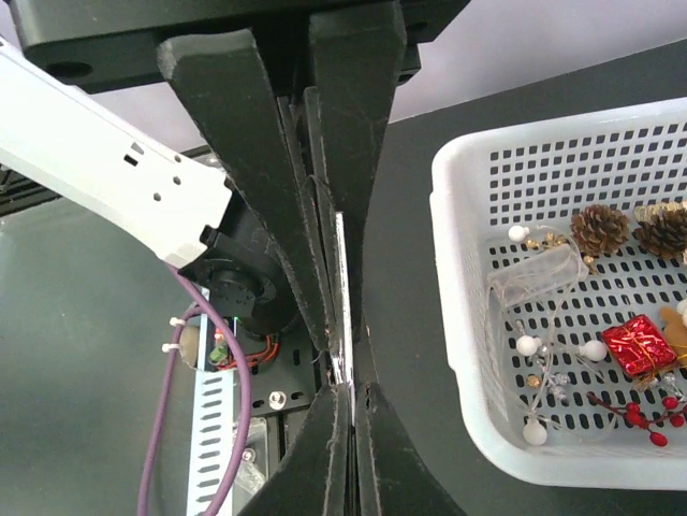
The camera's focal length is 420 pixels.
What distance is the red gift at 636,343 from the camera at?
11.3 in.
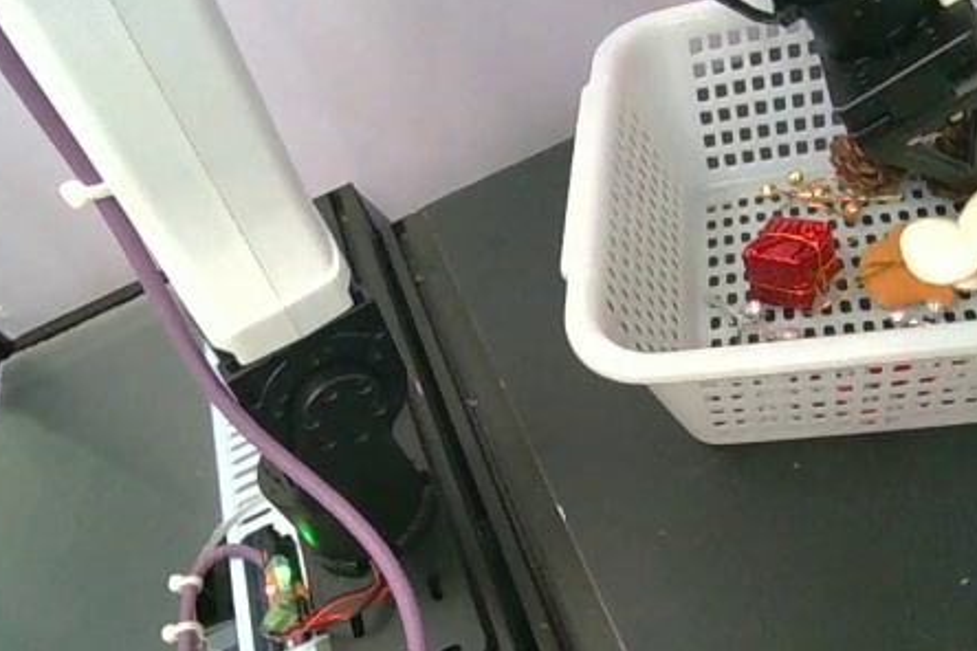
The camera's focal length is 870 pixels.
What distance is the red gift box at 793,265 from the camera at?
17.0 in.
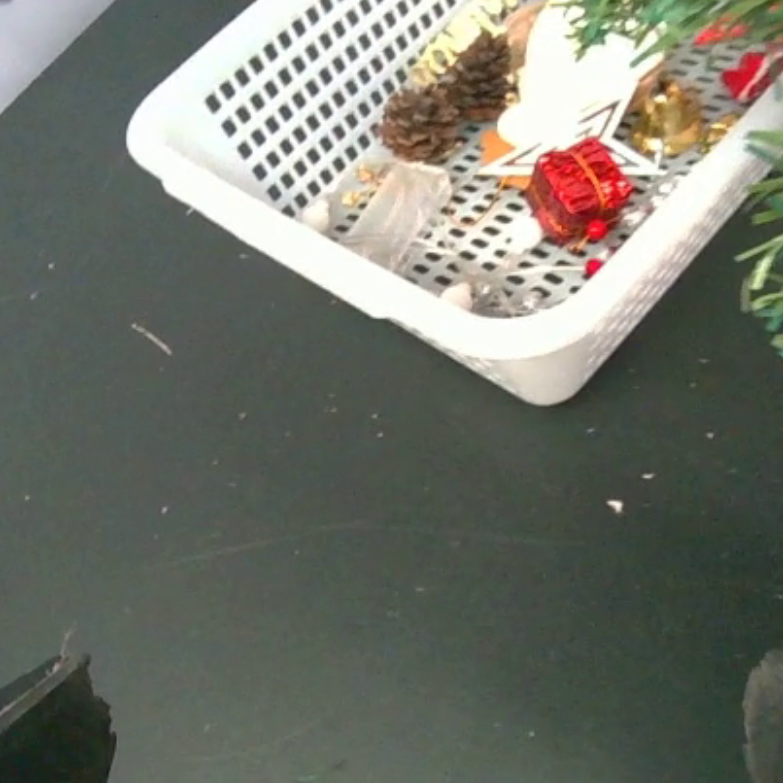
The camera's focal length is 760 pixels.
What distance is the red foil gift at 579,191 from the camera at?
13.2 in.
